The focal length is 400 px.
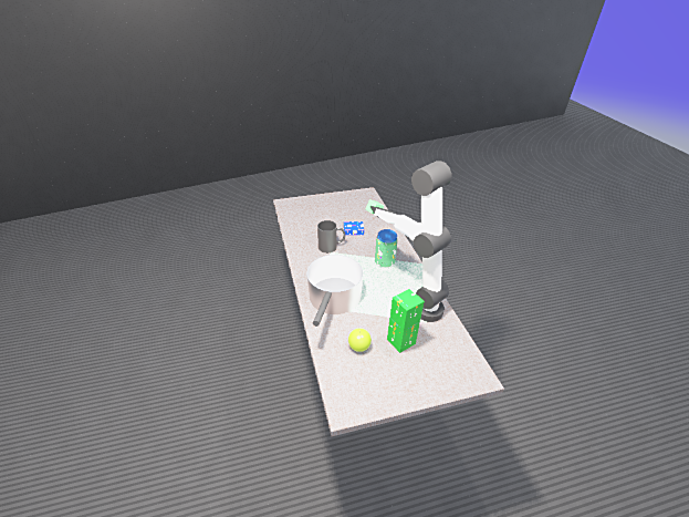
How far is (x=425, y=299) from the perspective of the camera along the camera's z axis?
1.347 meters

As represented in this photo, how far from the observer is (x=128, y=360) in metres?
2.241

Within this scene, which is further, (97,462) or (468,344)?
(97,462)

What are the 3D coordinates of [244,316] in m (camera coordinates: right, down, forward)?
(-0.629, 0.364, 2.511)

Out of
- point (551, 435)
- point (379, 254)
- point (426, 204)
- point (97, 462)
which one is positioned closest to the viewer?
point (426, 204)

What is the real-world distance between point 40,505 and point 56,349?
2.936 feet

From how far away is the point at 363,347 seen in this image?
1253 millimetres

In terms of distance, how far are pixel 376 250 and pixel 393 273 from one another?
4.49 inches

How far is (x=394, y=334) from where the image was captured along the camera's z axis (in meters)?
1.275

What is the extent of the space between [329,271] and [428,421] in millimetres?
1005

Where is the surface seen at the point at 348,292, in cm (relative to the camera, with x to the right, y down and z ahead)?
(1.6, 11.7, 136.2)

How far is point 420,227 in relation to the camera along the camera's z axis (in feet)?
4.068

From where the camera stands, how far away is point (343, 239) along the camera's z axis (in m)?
1.694

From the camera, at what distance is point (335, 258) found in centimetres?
150.2

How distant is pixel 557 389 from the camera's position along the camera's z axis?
2135mm

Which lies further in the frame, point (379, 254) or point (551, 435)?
point (551, 435)

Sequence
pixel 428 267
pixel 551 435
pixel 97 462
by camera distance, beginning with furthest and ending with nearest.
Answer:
pixel 551 435
pixel 97 462
pixel 428 267

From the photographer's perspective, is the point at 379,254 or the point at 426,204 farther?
the point at 379,254

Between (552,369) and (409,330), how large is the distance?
144.1 cm

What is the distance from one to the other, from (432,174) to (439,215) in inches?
5.09

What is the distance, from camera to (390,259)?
159.1 cm

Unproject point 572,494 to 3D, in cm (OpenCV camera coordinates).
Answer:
(99.5, 102.8, 173.2)

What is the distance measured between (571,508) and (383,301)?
48.88 inches
